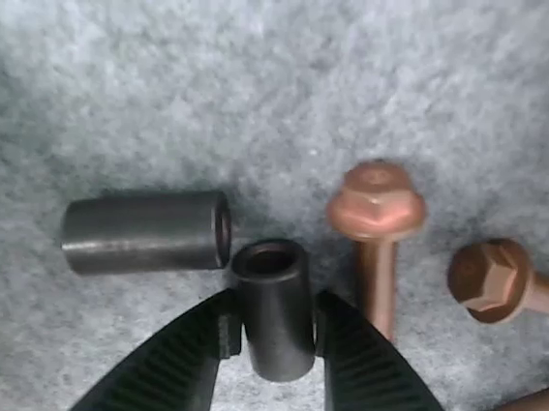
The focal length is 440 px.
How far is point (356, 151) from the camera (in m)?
0.098
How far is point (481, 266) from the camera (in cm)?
9.9
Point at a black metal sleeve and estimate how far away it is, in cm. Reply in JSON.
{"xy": [273, 291], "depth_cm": 9.4}
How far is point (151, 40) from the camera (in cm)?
8.7
